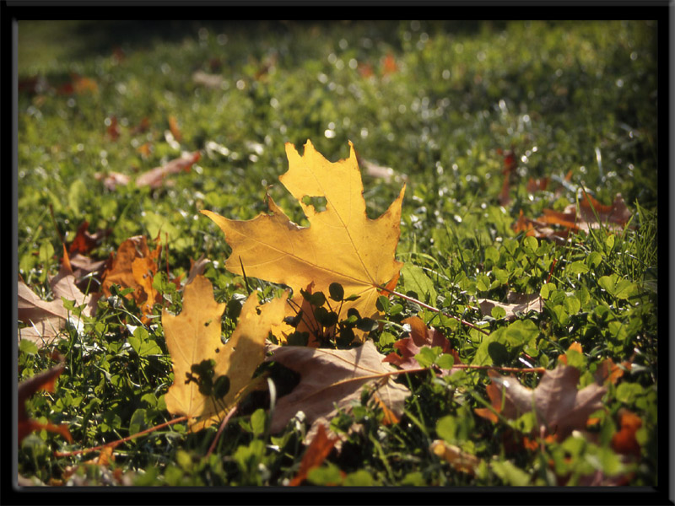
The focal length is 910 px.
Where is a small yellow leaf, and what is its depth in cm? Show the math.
Location: (209, 345)
Endpoints: (191, 429), (251, 294)
Size in the image = √((251 - 191)² + (429 - 294)²) = 148 px
Real size ≈ 7.8 cm
Depth = focal length · real size / size in the image = 910 · 7.8 / 148 = 48.0 cm
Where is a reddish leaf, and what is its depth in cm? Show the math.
Location: (546, 400)
Endpoints: (475, 410), (602, 403)
Size in the image = √((602 - 475)² + (410 - 403)²) = 127 px
Real size ≈ 6.4 cm
Depth = focal length · real size / size in the image = 910 · 6.4 / 127 = 45.9 cm
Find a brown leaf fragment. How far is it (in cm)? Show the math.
Location: (332, 383)
Endpoints: (278, 400), (407, 388)
Size in the image = √((407 - 278)² + (400 - 388)²) = 130 px
Real size ≈ 6.9 cm
Depth = focal length · real size / size in the image = 910 · 6.9 / 130 = 48.3 cm
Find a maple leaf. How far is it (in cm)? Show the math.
Location: (325, 234)
Endpoints: (202, 212), (394, 249)
Size in the image = √((394 - 202)² + (249 - 212)²) = 196 px
Real size ≈ 11.2 cm
Depth = focal length · real size / size in the image = 910 · 11.2 / 196 = 52.0 cm
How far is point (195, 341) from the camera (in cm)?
48.3
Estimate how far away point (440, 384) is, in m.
0.475
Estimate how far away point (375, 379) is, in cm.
49.0
